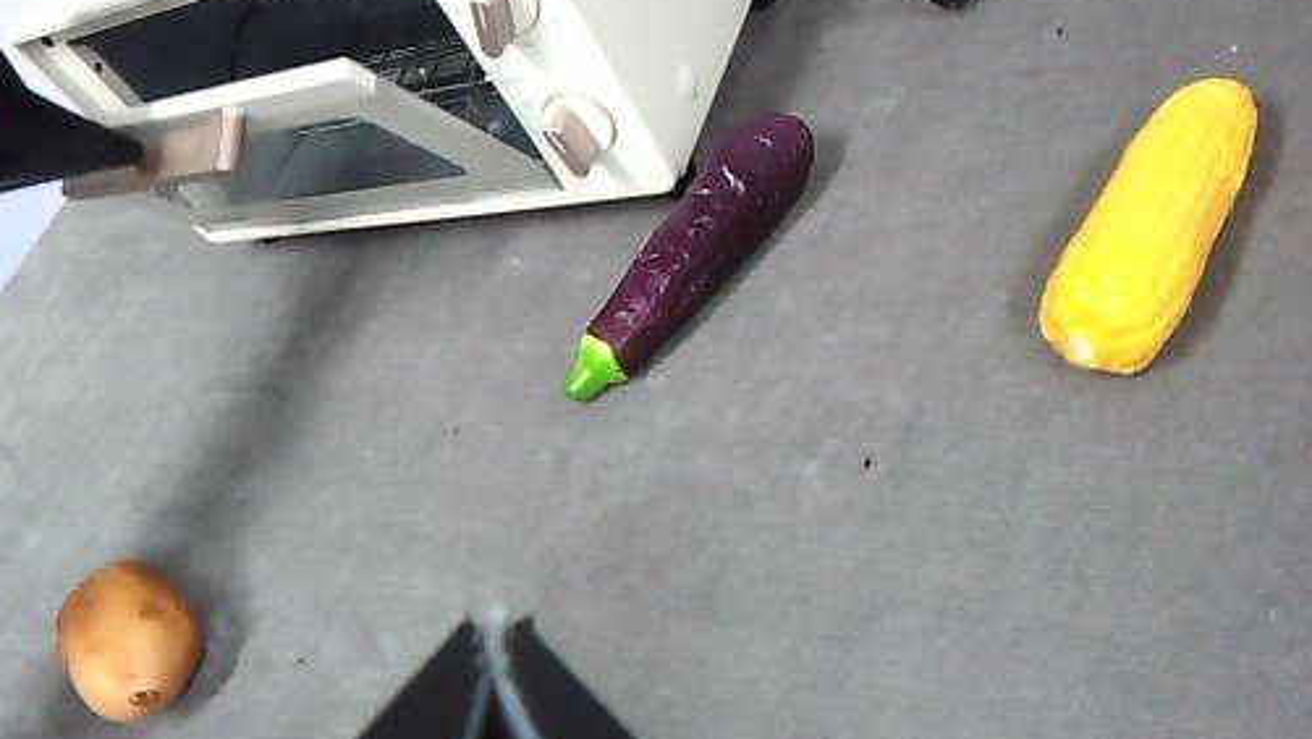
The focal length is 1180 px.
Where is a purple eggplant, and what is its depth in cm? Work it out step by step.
Pixel: (752, 179)
Endpoints: (585, 400), (797, 120)
Size in the image = √((797 − 585)² + (400 − 120)²) = 351 px
Physical size ≈ 16.3 cm
Distance from the camera = focal length × physical size / size in the image = 1180 × 16.3 / 351 = 54.8 cm
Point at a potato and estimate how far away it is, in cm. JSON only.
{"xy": [129, 638], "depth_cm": 55.3}
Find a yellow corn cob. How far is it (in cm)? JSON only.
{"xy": [1124, 279], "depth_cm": 40.7}
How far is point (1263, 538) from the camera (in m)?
0.37
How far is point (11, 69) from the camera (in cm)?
50.9
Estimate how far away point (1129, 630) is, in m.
0.38
